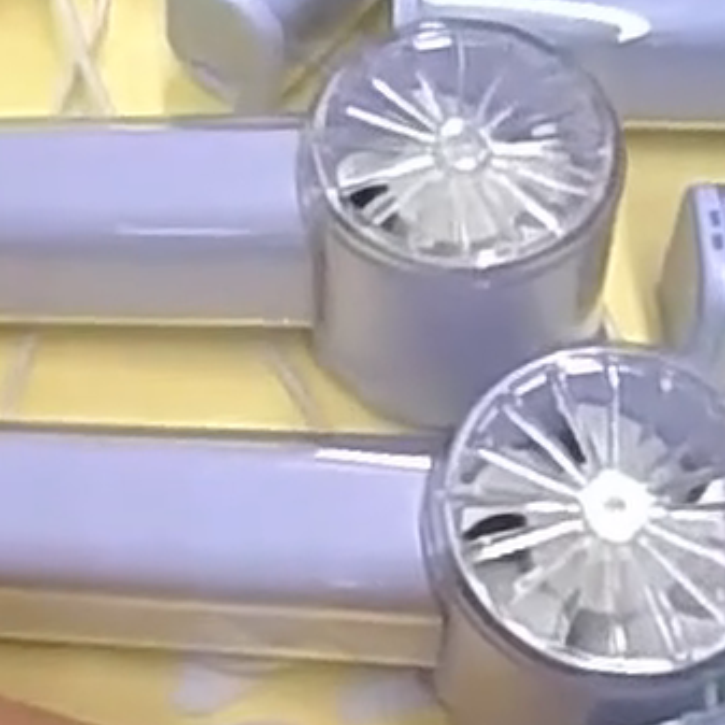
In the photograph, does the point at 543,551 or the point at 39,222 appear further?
the point at 39,222

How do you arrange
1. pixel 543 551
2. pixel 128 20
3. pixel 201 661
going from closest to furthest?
pixel 543 551 → pixel 201 661 → pixel 128 20

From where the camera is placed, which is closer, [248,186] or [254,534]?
[254,534]

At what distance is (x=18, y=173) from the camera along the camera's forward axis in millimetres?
295

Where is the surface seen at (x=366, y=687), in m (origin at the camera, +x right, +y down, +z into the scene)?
(0.000, 0.057, 0.297)

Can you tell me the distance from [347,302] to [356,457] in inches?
1.81

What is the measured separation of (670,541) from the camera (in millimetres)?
255

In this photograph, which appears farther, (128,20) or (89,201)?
(128,20)

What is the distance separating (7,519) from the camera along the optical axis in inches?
10.48

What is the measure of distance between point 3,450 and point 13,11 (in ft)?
0.429

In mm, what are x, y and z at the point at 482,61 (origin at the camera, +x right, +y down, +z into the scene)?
(22, -55, 299)

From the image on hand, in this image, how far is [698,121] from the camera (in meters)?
0.351

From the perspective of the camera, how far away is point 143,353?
1.074 ft

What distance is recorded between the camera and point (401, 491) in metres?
0.266

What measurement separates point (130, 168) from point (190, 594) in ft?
0.260

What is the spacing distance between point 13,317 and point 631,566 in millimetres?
128

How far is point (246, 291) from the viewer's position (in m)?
0.311

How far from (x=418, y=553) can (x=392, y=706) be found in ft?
0.159

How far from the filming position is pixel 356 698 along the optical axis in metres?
0.298

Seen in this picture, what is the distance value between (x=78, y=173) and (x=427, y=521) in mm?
92

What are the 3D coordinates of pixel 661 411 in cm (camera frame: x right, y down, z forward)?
(4.8, 0.8, 27.3)

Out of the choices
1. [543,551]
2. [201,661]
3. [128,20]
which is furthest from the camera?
[128,20]

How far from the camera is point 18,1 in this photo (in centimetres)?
36.1
